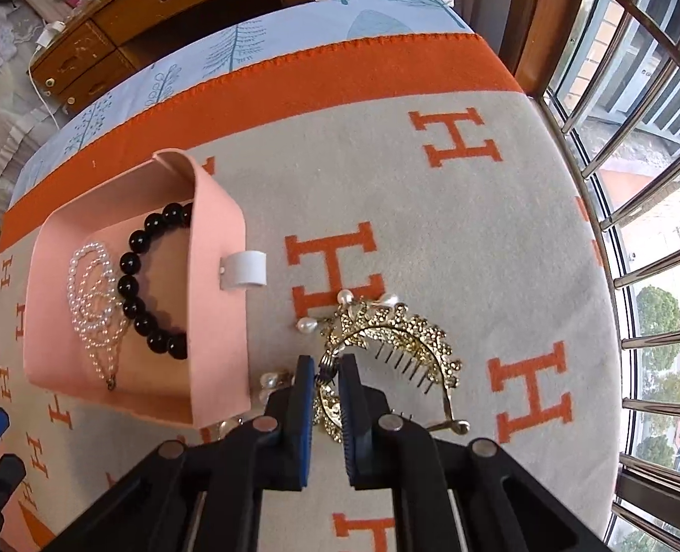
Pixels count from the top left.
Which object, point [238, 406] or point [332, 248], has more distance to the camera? point [332, 248]
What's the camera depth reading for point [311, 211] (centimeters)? 16.3
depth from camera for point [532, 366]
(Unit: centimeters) 12.7
